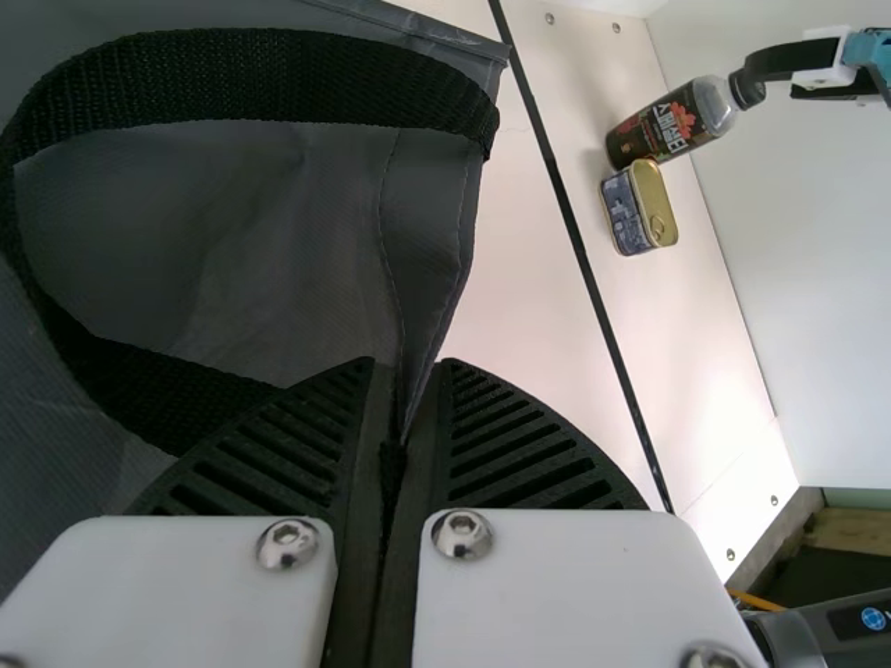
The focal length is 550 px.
Give me the width of the tin at (632,194), please. (Unit: centimeters) Format: JSON
Answer:
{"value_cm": 7}
which is deeper the black strap handle at (144,82) or the black cap at (749,91)
Format: JSON
Answer:
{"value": "black cap"}
How far does the camera sit from the tin at (632,194)? (Unit: centimeters) Format: JSON
Answer:
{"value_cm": 58}
